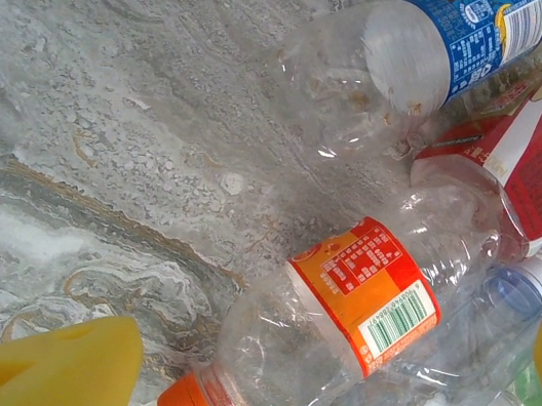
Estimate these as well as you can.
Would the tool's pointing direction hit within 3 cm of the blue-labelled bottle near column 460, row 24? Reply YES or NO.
NO
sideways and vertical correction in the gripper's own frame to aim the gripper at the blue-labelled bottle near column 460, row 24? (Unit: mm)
You'd move 53 mm right and 61 mm up.
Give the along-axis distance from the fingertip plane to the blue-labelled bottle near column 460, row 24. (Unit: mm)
Still 118 mm.
